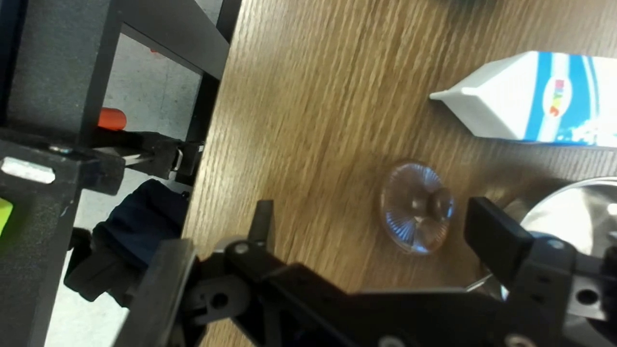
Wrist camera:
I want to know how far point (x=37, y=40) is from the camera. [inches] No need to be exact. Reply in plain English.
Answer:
From the lens, point (x=37, y=40) is about 6 inches away.
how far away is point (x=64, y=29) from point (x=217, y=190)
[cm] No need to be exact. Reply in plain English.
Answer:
A straight line from point (x=217, y=190) to point (x=64, y=29) would be 10 centimeters long.
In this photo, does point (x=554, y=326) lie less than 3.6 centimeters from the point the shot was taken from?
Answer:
no
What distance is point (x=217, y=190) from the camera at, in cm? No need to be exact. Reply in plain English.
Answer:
Point (x=217, y=190) has a depth from the camera of 20 centimeters.
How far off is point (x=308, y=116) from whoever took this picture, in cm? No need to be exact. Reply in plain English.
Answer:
In this image, the depth of point (x=308, y=116) is roughly 20 centimeters.
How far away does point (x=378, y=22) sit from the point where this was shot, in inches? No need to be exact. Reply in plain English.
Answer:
Seen from the camera, point (x=378, y=22) lies at a depth of 8 inches.
